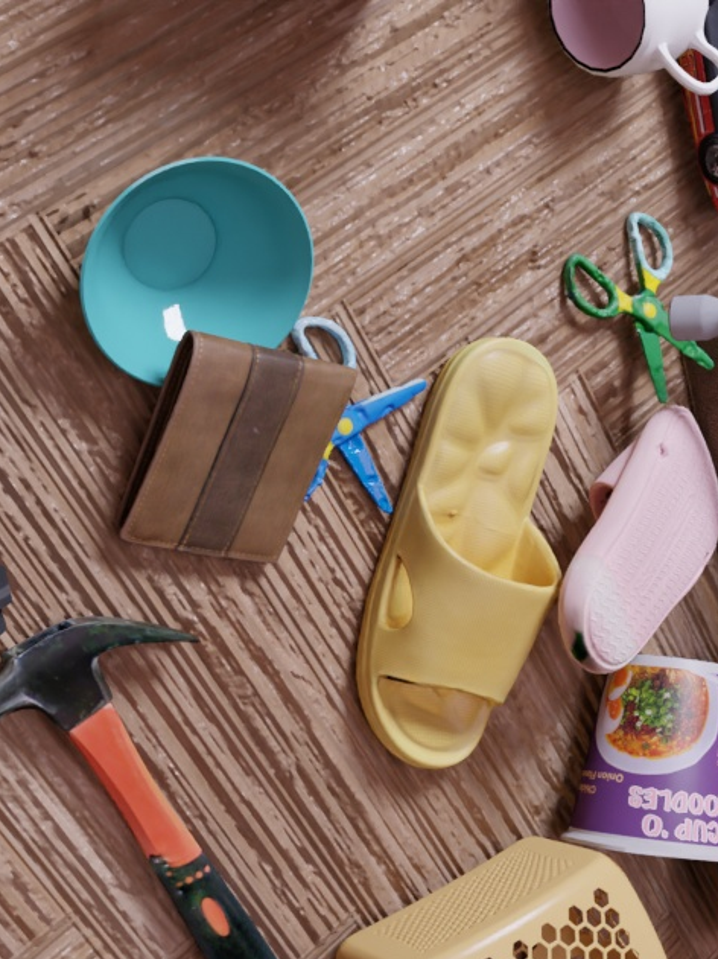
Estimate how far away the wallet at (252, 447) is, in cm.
73.4
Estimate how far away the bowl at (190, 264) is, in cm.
70.5
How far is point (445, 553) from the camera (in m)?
0.783
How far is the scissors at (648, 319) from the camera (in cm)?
90.6
